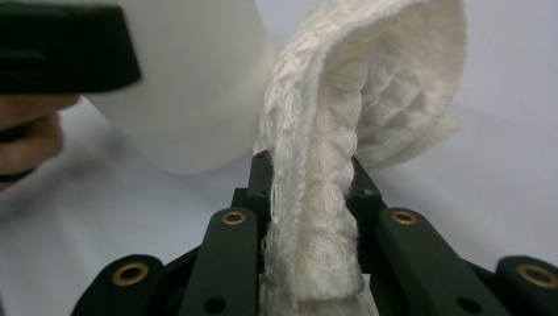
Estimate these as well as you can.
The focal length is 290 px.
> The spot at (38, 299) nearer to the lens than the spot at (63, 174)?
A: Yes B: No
A: Yes
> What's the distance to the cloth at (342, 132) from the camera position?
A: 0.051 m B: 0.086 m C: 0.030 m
B: 0.086 m
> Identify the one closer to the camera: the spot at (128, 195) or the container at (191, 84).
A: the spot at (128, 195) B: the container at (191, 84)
B: the container at (191, 84)
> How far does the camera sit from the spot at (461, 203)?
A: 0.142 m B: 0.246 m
A: 0.142 m
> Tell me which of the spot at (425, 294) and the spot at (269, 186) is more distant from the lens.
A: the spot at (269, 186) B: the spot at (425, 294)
A: the spot at (269, 186)
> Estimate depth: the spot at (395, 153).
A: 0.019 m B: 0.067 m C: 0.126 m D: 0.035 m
C: 0.126 m
